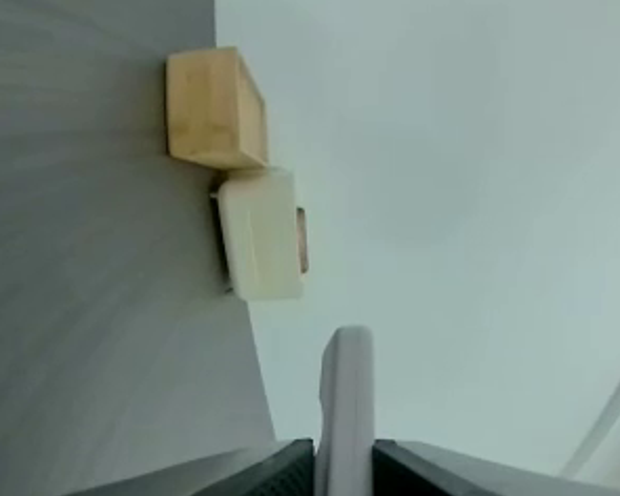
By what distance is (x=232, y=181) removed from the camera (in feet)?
1.582

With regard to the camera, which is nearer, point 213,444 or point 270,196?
point 213,444

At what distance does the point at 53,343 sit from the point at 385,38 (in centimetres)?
62.0

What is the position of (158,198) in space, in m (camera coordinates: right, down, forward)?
(-0.156, -0.053, 0.317)

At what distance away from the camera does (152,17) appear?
286 mm

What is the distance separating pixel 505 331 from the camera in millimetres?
722

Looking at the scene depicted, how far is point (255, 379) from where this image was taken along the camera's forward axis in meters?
0.690

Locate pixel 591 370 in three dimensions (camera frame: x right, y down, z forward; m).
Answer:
(0.954, 0.395, 0.787)

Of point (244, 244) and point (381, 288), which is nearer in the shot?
point (244, 244)

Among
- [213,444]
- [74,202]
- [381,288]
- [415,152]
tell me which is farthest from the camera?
[381,288]

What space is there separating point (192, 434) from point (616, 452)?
198.9 cm

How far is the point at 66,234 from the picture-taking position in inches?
7.09

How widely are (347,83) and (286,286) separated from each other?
0.373 meters

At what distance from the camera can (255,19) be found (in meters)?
0.494

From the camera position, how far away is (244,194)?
47.6cm

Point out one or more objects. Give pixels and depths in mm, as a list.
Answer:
- remote [345, 490]: 84 mm

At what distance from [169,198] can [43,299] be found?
0.205m

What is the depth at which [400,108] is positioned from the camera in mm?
553
